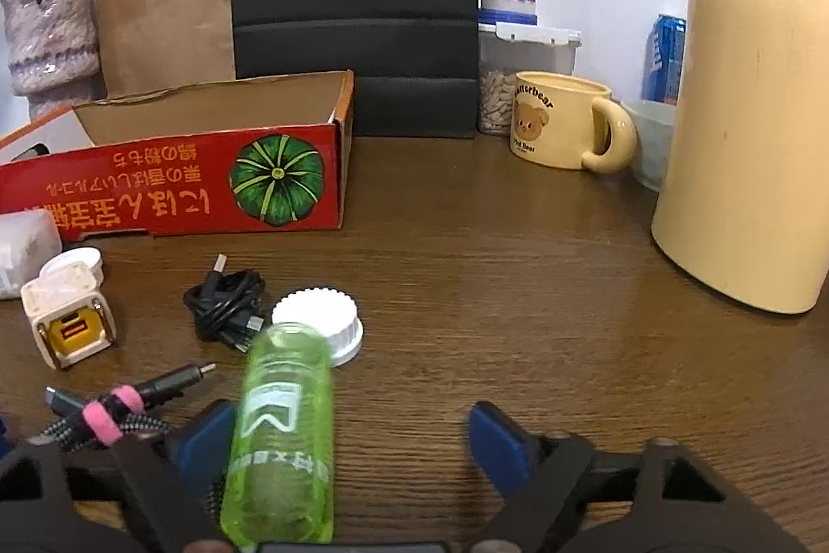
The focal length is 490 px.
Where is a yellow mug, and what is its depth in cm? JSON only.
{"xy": [563, 121], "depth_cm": 38.6}
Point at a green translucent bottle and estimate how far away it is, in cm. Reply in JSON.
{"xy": [280, 444], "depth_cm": 13.5}
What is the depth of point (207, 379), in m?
0.202
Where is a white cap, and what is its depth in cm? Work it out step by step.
Pixel: (326, 322)
Opposite edges: (288, 294), (360, 343)
Apparent span = sqrt((360 - 288)^2 + (343 - 294)^2) = 87 px
True span ≈ 4.0 cm
Distance = focal length * true span / apparent span = 490 * 4.0 / 87 = 22.5 cm
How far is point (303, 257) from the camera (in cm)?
28.5
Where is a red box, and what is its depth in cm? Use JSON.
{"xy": [142, 187], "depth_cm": 29.3}
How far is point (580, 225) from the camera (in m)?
0.313
